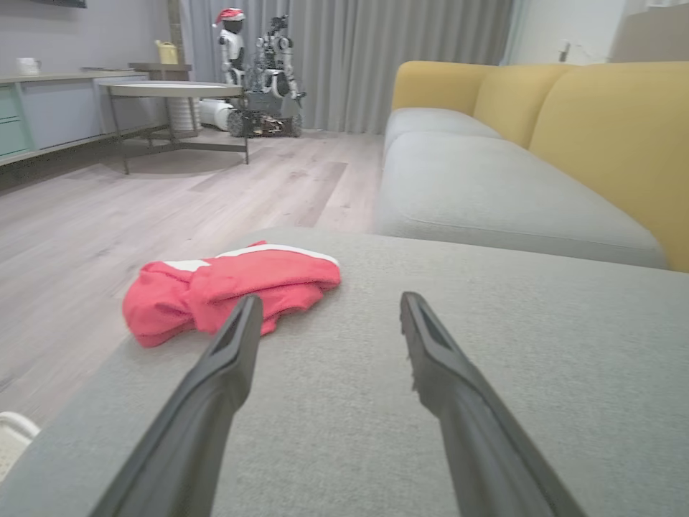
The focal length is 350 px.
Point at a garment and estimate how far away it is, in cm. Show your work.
Position in the image: (228, 287)
Endpoints: (123, 314), (340, 273)
Apparent size = √((340 - 123)² + (314 - 273)²) = 221 px
Actual size ≈ 21.2 cm
Depth = focal length × actual size / apparent size = 350 × 21.2 / 221 = 33.6 cm
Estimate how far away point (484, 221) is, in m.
0.695
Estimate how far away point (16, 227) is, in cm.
134.7
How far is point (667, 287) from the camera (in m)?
0.420
